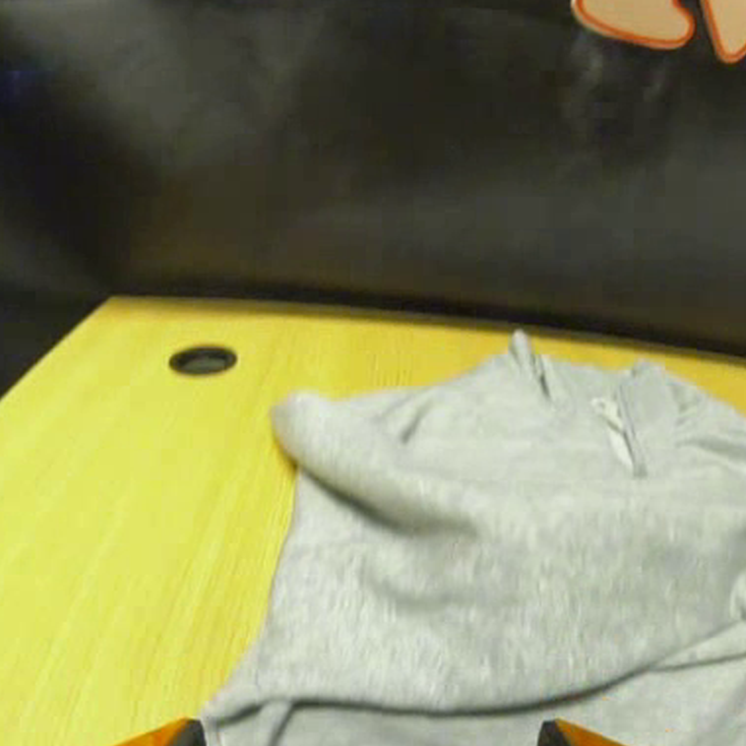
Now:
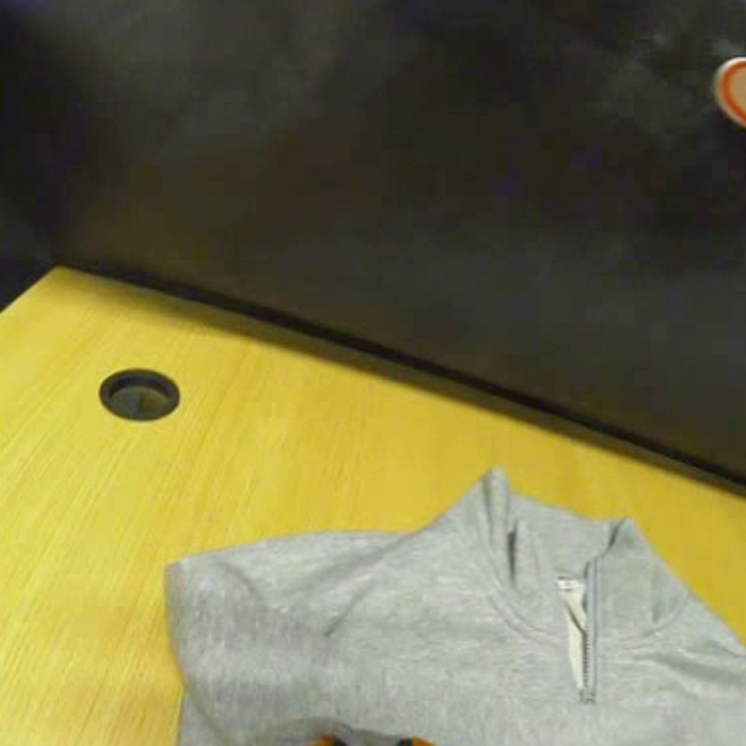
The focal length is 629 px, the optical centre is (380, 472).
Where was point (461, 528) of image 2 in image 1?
[496, 369]
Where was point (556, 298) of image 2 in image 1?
[532, 200]
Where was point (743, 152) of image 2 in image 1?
[627, 60]
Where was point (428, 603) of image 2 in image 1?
[479, 414]
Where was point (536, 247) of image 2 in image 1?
[502, 164]
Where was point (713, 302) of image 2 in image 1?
[655, 180]
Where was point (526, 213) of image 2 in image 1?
[486, 141]
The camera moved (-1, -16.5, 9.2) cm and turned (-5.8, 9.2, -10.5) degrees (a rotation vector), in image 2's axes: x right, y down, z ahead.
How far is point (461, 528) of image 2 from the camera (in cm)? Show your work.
Match in image 1: (496, 369)
Lens distortion: too large to triangulate
Depth ≈ 37.1 cm
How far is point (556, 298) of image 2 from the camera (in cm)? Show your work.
Match in image 1: (532, 200)
Lens distortion: too large to triangulate
Depth ≈ 38.6 cm
